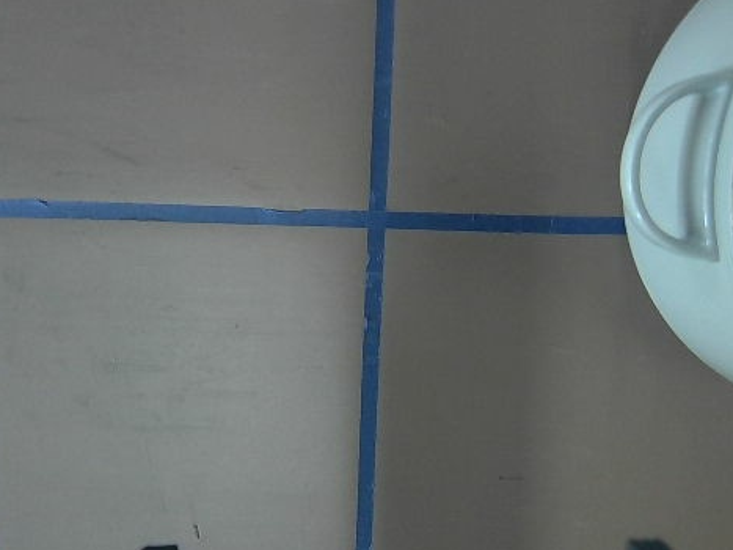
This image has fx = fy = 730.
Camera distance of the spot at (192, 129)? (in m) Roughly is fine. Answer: 0.40 meters.
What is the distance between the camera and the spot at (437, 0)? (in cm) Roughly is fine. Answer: Around 39 centimeters.
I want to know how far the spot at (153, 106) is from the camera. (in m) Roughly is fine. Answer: 0.40 meters, roughly.
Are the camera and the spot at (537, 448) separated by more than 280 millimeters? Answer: Yes
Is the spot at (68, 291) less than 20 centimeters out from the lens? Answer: No
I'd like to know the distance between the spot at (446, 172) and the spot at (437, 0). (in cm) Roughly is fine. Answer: 9 centimeters
